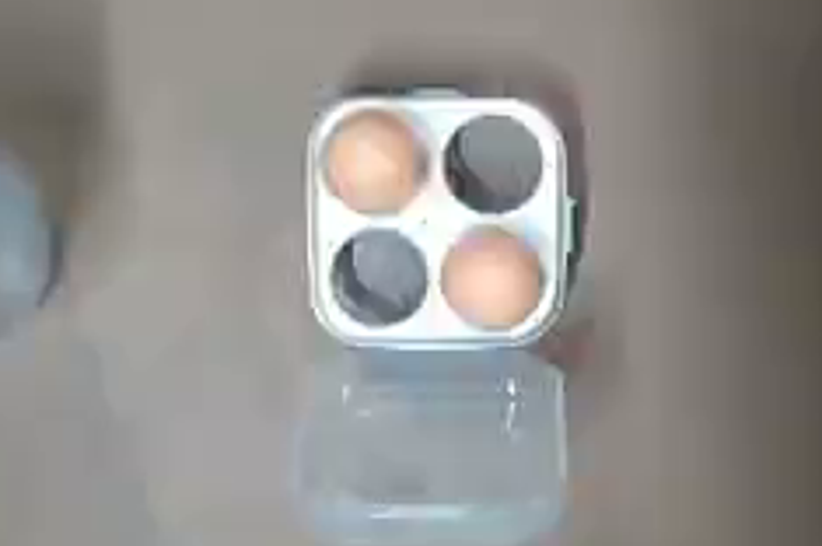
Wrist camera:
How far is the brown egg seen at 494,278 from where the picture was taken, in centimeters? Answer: 54.3 cm.
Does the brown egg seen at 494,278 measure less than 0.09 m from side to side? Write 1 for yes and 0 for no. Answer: 1
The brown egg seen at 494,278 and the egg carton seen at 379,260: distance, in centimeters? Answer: 5.2 cm.
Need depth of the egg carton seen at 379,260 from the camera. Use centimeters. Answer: 56.1 cm.
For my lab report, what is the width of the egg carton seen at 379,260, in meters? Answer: 0.109 m.
